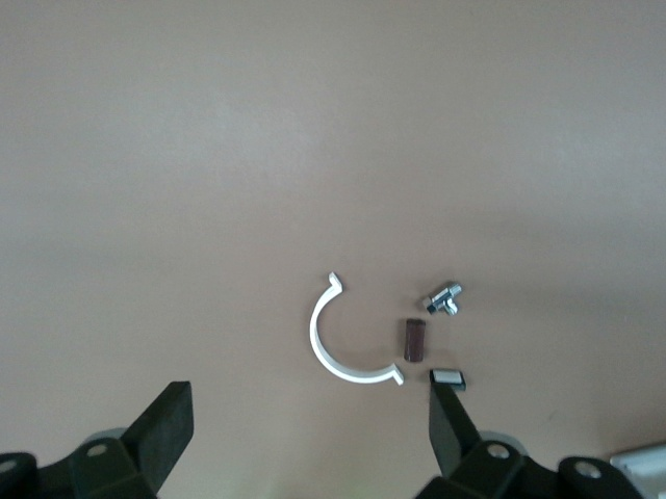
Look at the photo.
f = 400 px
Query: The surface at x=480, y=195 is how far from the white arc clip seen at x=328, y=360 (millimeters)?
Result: 335
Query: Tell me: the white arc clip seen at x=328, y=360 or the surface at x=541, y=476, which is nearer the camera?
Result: surface at x=541, y=476
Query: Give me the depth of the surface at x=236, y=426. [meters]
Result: 0.681
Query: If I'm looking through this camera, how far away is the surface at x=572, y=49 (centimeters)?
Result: 52.8
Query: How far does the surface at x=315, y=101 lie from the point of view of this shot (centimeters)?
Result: 56.8
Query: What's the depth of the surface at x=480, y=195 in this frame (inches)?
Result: 22.6
